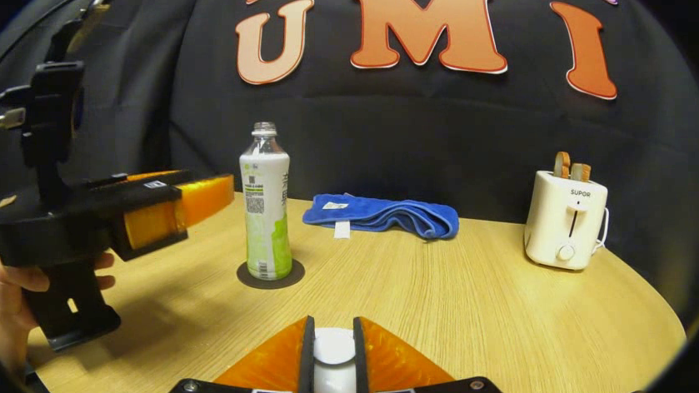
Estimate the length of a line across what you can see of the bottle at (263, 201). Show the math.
Real size: about 5.1 cm
Endpoints: (244, 202), (286, 200)
Apparent size = sqrt((286 - 244)^2 + (202 - 200)^2) = 42 px
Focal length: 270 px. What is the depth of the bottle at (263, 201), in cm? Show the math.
Distance = focal length * real size / apparent size = 270 * 5.1 / 42 = 32.8 cm
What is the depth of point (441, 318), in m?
0.246
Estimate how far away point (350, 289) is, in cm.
31.7
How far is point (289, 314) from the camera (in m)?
0.265
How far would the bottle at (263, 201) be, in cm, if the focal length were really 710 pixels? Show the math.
Distance = focal length * real size / apparent size = 710 * 5.1 / 42 = 86.2 cm
